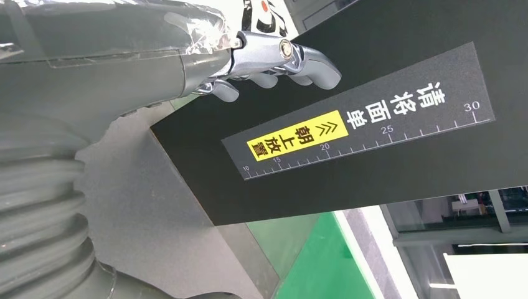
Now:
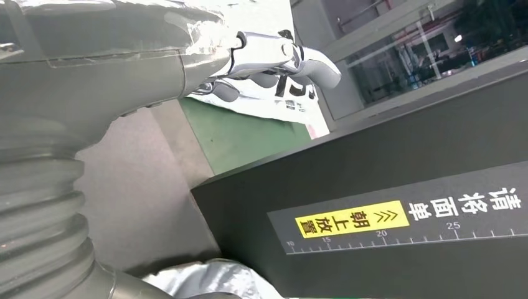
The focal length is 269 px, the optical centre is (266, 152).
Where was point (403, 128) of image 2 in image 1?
[336, 29]
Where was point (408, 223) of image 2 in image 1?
[347, 133]
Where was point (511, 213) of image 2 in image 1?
[437, 109]
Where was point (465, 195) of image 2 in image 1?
[396, 96]
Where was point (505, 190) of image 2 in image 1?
[431, 86]
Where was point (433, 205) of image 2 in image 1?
[368, 111]
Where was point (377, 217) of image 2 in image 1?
[319, 130]
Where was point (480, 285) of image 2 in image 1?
[412, 186]
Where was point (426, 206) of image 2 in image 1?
[362, 113]
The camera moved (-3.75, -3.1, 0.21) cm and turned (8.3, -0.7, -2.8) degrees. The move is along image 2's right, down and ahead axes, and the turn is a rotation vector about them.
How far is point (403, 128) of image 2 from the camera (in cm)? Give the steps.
Match in image 1: (336, 29)
Lens distortion: small
Without the rotation = (336, 29) rotated by (-8.3, 0.7, 2.8) degrees = (341, 77)
Parallax in x = 341 - 403 = -62 px
Pixels from centre = 341 - 266 = 75 px
Depth = (focal length · move right - pixels from centre · move ahead) / parallax = (269 · (-3.75) - 75 · 0.21) / (-62) = (-1008.75 - 15.75) / (-62) = -1024.5 / (-62) = 16.5 cm
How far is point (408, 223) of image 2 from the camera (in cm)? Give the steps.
Match in image 1: (347, 133)
Lens distortion: small
Without the rotation = (347, 133) rotated by (-8.3, 0.7, 2.8) degrees = (351, 176)
Parallax in x = 351 - 408 = -57 px
Pixels from centre = 351 - 266 = 85 px
Depth = (focal length · move right - pixels from centre · move ahead) / parallax = (269 · (-3.75) - 85 · 0.21) / (-57) = (-1008.75 - 17.85) / (-57) = -1026.6 / (-57) = 18.0 cm
